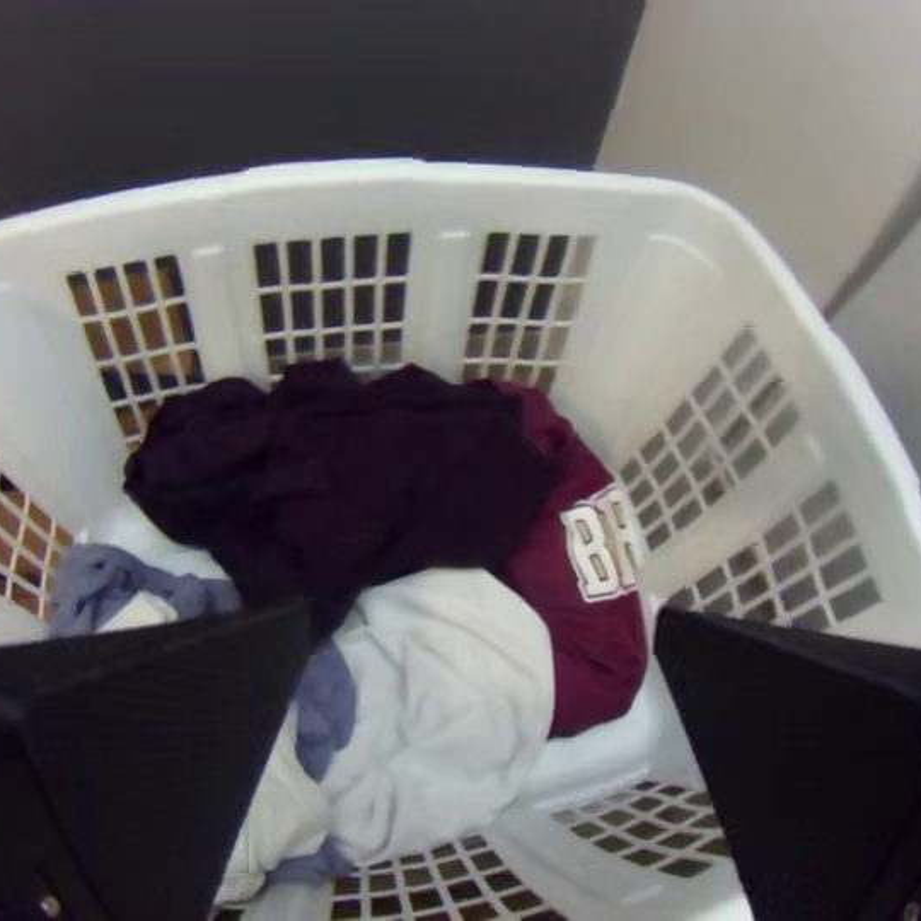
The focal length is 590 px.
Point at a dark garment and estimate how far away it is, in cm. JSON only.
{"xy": [570, 570], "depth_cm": 46.5}
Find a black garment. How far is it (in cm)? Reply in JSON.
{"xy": [343, 481], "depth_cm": 36.8}
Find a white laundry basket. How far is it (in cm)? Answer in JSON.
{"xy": [592, 285], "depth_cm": 40.3}
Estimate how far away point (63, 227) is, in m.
0.26
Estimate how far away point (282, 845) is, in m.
0.27
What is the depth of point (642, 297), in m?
0.41
